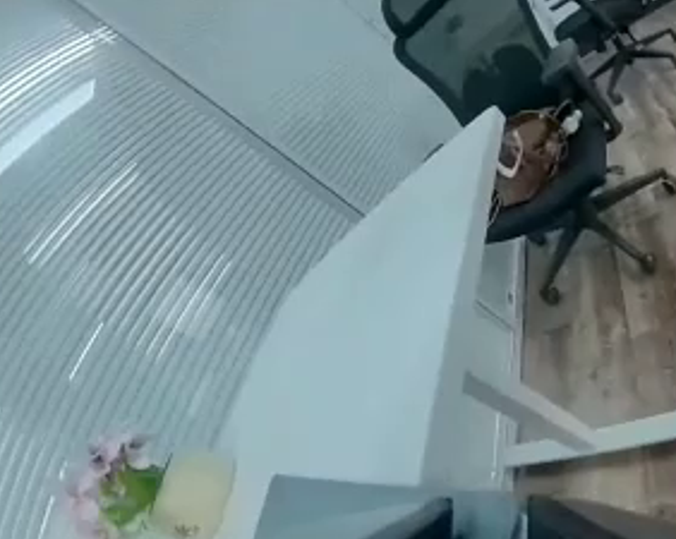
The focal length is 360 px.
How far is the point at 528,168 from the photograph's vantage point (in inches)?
33.69

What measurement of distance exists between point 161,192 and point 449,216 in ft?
2.374

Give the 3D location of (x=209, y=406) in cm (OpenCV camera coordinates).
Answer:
(-25.1, 24.4, 68.4)

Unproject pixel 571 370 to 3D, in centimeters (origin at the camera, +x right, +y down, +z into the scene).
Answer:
(69.2, 30.4, 90.7)

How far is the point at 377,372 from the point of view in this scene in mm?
243

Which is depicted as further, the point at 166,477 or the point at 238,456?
the point at 238,456

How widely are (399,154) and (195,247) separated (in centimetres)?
79.4

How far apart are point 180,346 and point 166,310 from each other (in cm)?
7.4

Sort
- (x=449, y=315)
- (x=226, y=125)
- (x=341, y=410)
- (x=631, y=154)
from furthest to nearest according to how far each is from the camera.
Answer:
(x=631, y=154), (x=226, y=125), (x=341, y=410), (x=449, y=315)

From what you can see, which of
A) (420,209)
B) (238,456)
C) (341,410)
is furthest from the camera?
(238,456)

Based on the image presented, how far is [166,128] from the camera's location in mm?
895

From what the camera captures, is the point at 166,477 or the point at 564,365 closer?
the point at 166,477

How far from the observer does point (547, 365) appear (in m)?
1.008

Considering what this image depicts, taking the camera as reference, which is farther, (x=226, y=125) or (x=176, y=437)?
(x=226, y=125)

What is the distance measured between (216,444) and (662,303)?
114.3 centimetres

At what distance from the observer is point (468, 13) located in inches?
39.10

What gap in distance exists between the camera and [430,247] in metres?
0.287

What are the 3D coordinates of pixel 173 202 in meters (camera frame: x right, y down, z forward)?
(-0.359, -0.146, 0.831)

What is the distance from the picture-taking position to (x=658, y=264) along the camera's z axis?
799 mm

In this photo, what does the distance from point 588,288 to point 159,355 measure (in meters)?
1.209

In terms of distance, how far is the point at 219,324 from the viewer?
76.3cm

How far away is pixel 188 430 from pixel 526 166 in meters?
0.966

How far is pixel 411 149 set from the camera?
1.355m
